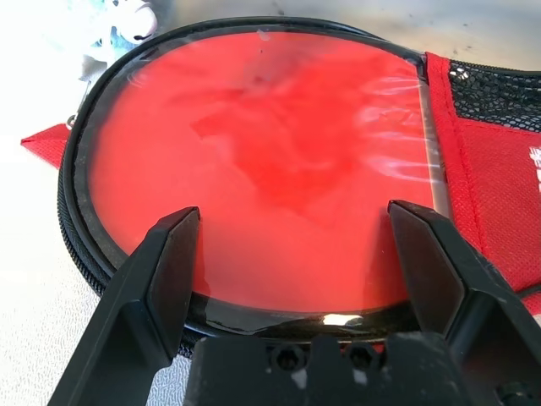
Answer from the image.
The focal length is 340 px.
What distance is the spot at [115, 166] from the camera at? 5.2 inches
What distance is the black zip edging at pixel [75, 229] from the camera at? 4.6 inches
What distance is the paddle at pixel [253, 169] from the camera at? 5.3 inches
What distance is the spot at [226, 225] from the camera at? 4.7 inches
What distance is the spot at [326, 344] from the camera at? 2.4 inches
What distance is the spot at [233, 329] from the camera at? 4.0 inches
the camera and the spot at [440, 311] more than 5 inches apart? no
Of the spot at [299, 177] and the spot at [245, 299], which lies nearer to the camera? the spot at [245, 299]
